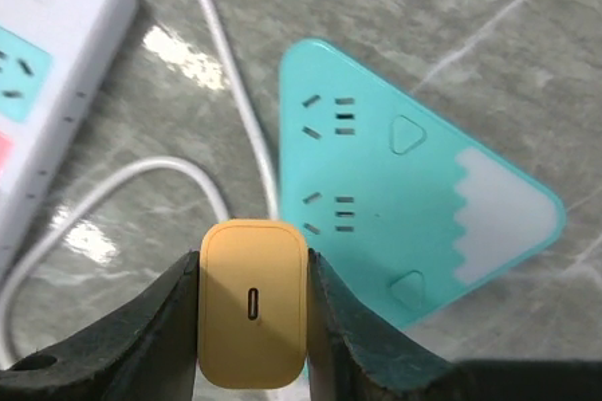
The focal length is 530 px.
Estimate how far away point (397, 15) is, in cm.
25.1
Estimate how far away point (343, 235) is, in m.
0.229
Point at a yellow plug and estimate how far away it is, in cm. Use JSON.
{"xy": [254, 259], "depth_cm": 13.4}
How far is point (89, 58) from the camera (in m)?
0.234
